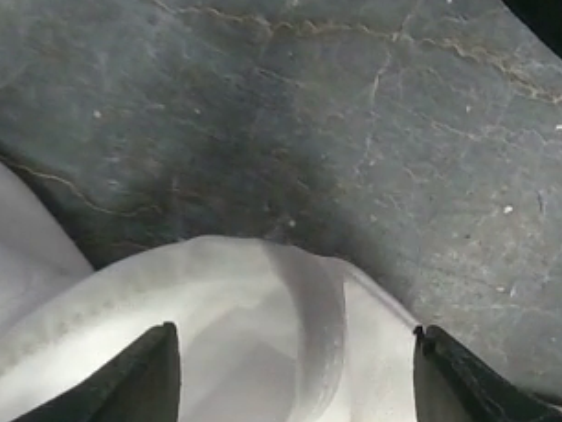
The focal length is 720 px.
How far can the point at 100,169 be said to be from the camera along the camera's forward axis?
0.18 m

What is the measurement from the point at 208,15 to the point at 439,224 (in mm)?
86

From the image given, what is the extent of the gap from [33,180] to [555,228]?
0.485 feet

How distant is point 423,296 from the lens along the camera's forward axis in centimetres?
21.3

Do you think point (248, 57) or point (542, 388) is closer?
point (248, 57)

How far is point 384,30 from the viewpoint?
0.18 meters

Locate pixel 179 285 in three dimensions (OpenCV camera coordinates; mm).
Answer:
(-21, 16, 152)

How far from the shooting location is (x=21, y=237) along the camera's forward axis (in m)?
0.17

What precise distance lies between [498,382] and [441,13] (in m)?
0.11

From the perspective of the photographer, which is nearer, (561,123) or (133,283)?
(133,283)

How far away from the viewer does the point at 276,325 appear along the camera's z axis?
0.16 metres

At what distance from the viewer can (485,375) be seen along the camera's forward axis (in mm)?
112

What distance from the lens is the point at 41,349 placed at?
0.483 feet

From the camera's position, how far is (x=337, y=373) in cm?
16.3

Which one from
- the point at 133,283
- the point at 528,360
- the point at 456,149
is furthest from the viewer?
the point at 528,360

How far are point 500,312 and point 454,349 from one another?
0.10 meters

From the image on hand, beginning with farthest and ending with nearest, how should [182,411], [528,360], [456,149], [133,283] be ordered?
1. [528,360]
2. [456,149]
3. [182,411]
4. [133,283]

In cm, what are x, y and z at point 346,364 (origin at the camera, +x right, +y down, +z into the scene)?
(1.5, 3.6, 16.6)

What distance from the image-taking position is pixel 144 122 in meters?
0.18

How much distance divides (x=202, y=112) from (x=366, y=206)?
52mm

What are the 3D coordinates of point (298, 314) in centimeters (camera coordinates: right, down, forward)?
(0.4, 2.3, 16.0)
